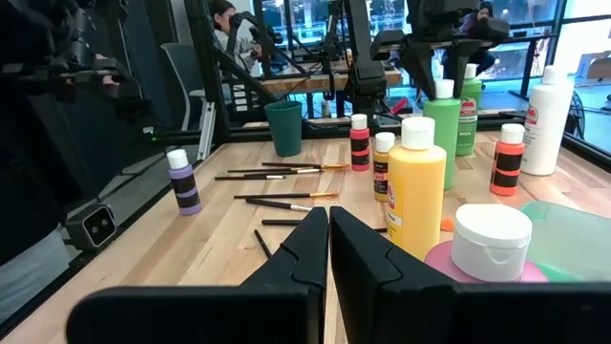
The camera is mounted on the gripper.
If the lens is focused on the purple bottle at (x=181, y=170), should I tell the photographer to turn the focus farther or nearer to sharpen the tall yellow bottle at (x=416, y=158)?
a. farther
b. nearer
b

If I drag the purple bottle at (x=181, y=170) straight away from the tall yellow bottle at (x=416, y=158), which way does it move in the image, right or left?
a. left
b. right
a

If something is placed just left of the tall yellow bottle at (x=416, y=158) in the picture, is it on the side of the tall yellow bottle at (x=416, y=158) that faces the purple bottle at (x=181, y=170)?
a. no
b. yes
b

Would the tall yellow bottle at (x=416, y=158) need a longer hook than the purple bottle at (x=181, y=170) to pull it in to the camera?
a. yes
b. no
b

